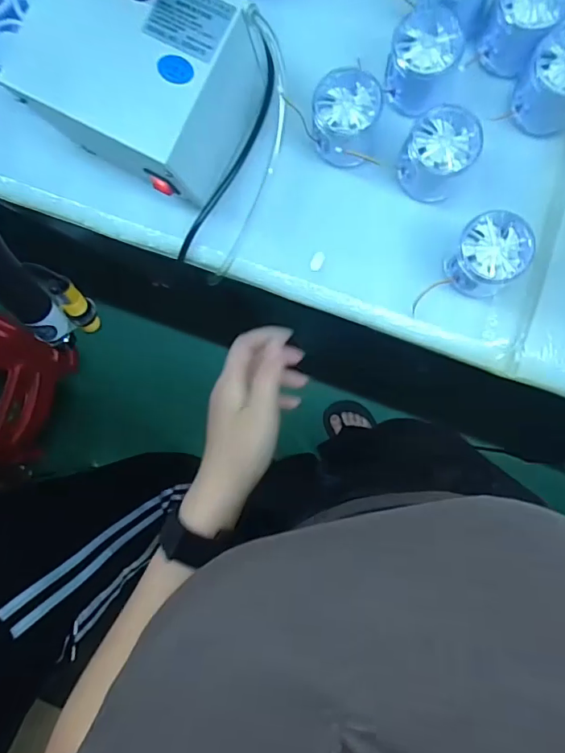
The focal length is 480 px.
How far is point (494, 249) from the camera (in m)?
0.369
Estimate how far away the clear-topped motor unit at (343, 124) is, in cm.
40.7
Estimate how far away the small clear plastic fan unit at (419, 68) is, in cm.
39.8
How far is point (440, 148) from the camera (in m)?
0.376
